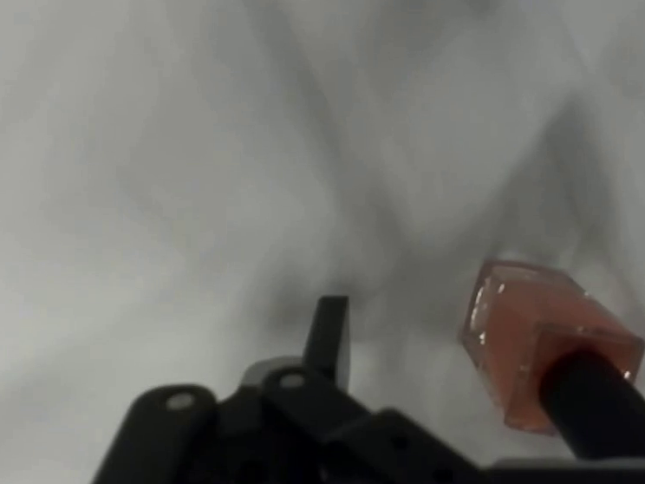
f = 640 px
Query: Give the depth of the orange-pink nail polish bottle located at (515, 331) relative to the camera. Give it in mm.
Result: 144
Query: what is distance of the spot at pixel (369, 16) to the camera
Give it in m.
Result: 0.154
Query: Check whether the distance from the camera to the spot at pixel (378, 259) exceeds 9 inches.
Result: no
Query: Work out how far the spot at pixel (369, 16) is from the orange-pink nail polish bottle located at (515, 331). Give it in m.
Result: 0.083
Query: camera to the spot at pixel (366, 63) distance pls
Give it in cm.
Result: 15.7
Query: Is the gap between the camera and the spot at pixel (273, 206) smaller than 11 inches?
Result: yes
